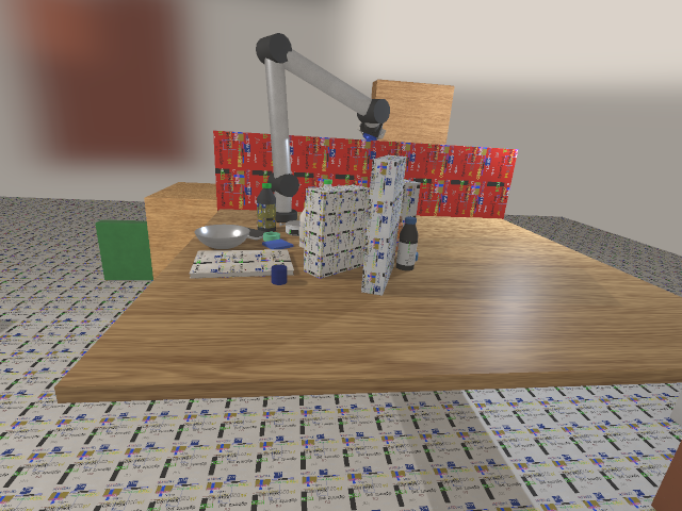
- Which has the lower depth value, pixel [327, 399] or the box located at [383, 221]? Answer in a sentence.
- Pretty sure it's the box located at [383, 221].
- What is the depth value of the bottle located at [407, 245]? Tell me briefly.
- 940 mm, roughly.
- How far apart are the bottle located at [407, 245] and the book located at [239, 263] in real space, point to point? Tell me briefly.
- Just about 433 mm.
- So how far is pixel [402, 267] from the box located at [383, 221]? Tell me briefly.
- Just about 245 mm.
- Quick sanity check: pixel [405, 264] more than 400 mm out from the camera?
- Yes
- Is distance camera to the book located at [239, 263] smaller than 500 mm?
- No
